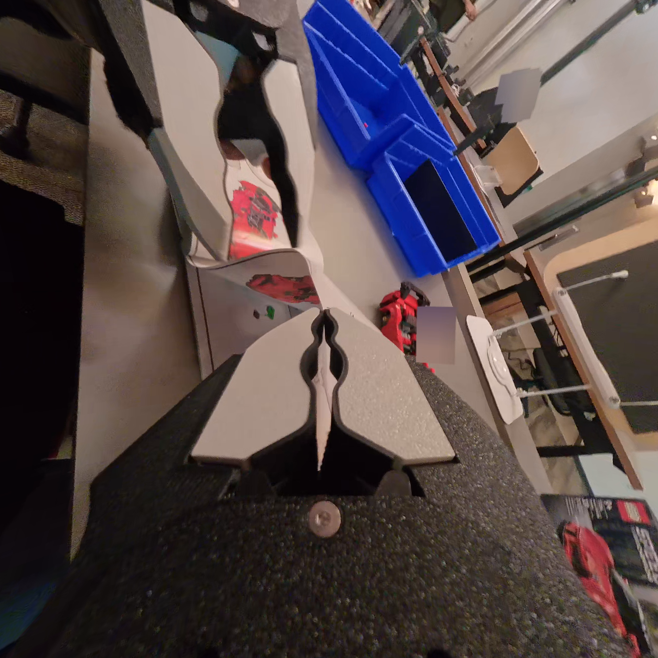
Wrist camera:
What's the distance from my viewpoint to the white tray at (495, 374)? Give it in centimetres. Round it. 58 centimetres.
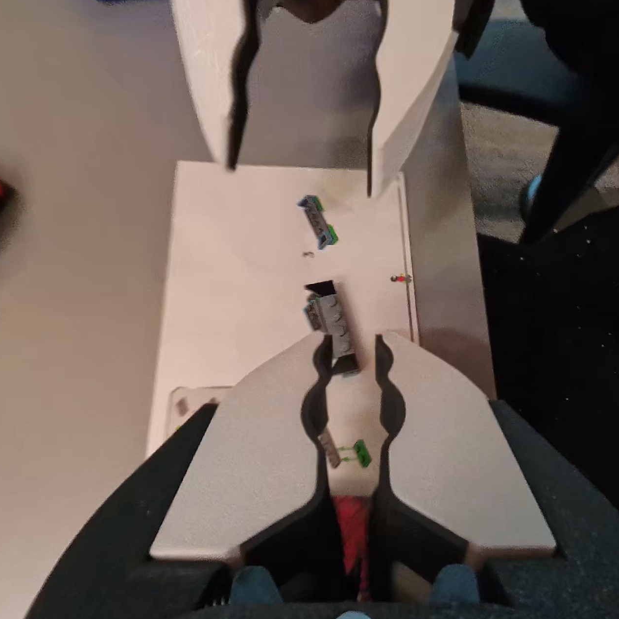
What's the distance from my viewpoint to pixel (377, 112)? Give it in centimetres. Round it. 14 centimetres.
